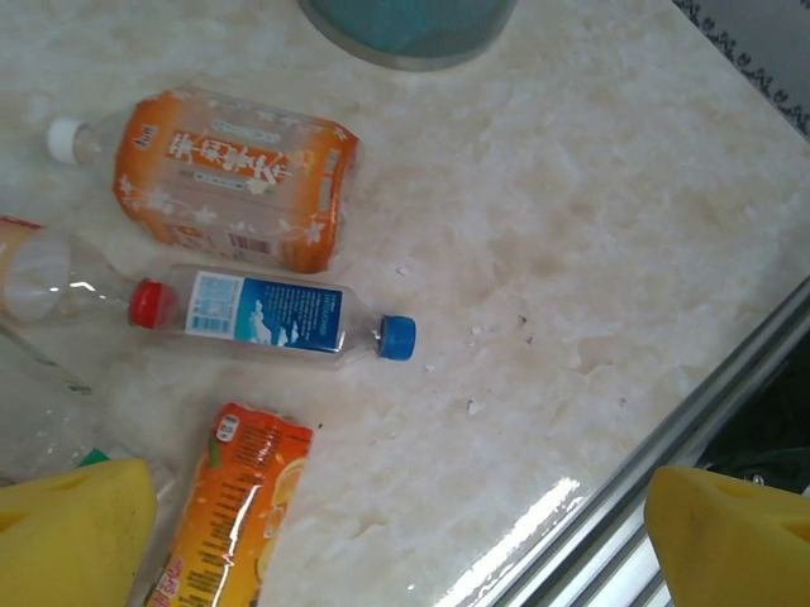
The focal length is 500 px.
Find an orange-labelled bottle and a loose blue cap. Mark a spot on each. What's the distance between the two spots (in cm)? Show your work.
Orange-labelled bottle: pixel (234, 177), depth ~ 30.5 cm
Loose blue cap: pixel (396, 337), depth ~ 33.4 cm
Gap across the image ~ 14.1 cm
Depth gap = 33.4 - 30.5 = 2.9 cm
Distance = sqrt(gap across the image**2 + depth gap**2) = sqrt(14.1**2 + 2.9**2) = 14.4 cm
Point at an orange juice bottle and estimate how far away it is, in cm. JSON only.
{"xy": [234, 506], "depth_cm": 26.8}
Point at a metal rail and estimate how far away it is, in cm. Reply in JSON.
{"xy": [658, 443], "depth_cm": 38.7}
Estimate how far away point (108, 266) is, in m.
0.315
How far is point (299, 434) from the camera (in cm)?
29.0
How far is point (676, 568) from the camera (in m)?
0.086
